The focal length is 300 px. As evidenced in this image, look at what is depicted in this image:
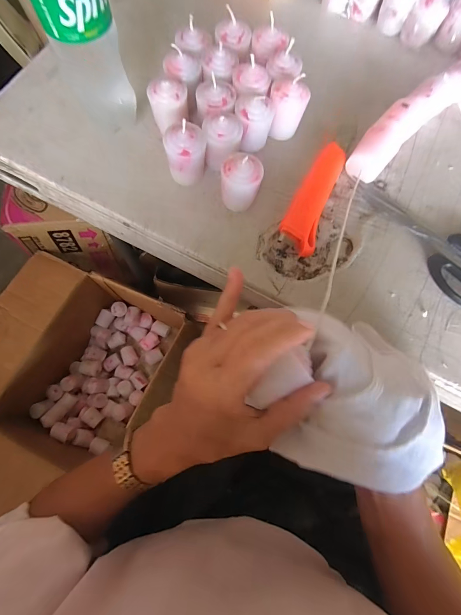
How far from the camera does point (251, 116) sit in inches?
11.19

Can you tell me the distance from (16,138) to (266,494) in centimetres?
46.1

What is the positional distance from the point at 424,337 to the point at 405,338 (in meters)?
0.019

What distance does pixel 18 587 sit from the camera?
18.4cm

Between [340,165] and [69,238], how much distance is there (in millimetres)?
605

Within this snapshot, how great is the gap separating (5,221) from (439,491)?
1182 mm

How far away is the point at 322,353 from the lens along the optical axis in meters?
0.201

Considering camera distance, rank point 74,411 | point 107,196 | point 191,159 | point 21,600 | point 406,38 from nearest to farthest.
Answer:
point 21,600
point 191,159
point 107,196
point 406,38
point 74,411

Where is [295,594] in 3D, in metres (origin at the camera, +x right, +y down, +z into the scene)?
(0.045, 0.200, 0.208)

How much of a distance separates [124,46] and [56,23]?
162mm

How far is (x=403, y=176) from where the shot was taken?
0.328m

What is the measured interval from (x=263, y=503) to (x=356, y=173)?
363mm

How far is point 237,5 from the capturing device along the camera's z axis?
381mm

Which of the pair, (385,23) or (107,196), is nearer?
(107,196)

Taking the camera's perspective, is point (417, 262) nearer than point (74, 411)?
Yes

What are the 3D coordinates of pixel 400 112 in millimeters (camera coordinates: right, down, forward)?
(173, -199, 306)

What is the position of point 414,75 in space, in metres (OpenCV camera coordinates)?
(0.225, -0.283, 0.365)

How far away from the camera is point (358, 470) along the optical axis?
0.195 metres

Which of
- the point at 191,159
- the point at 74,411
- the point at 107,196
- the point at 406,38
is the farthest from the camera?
the point at 74,411

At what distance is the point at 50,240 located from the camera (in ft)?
2.196

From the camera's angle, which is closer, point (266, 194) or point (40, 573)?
point (40, 573)

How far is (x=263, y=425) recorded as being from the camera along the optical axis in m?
0.191

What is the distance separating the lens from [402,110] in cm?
30.5
